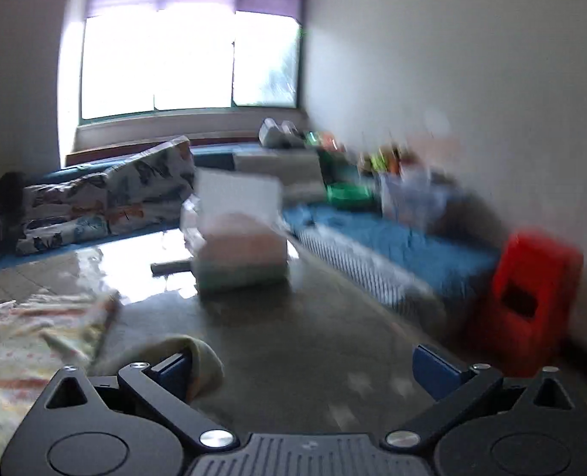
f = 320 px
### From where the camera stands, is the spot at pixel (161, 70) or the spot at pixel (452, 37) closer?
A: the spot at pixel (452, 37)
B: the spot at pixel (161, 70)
A: the spot at pixel (452, 37)

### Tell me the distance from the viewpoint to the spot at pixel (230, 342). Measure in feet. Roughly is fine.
1 ft

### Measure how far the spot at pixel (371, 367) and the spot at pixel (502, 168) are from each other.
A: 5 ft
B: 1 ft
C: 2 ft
A: 5 ft

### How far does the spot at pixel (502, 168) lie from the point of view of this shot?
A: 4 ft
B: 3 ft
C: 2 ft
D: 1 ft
A: 4 ft

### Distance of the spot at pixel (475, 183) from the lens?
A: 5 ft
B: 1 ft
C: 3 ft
A: 5 ft

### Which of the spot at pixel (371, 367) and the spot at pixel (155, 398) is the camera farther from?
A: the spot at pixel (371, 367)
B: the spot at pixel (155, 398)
A: the spot at pixel (371, 367)

